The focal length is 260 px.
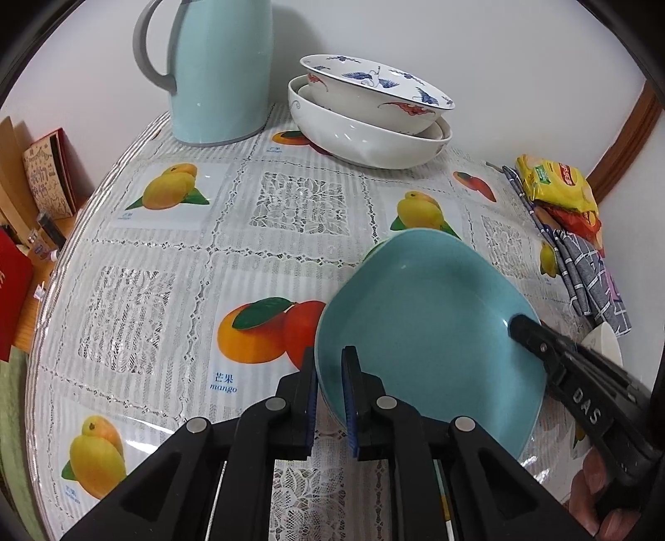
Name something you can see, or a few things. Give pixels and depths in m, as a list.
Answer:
- tablecloth (224, 383): 0.137 m

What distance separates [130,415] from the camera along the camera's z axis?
11.1 centimetres

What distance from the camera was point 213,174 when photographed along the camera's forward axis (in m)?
0.212

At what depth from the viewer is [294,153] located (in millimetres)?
249

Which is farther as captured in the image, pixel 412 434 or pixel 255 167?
pixel 255 167

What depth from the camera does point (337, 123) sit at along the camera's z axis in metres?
0.189

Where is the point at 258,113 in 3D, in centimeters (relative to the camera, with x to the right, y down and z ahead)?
(-8.3, -21.0, 24.5)

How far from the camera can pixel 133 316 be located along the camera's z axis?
139mm

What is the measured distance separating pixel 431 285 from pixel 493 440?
0.419ft

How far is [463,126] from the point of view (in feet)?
1.126

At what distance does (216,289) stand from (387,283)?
0.377 feet

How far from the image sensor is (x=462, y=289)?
0.168 metres

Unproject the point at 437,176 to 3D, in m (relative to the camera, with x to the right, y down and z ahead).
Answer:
(0.143, -0.147, 0.288)

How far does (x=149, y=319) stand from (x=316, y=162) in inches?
8.60

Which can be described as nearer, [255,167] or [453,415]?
[453,415]

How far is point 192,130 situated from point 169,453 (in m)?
0.302

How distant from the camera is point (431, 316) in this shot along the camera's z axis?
0.160m

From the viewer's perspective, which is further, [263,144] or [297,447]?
[263,144]
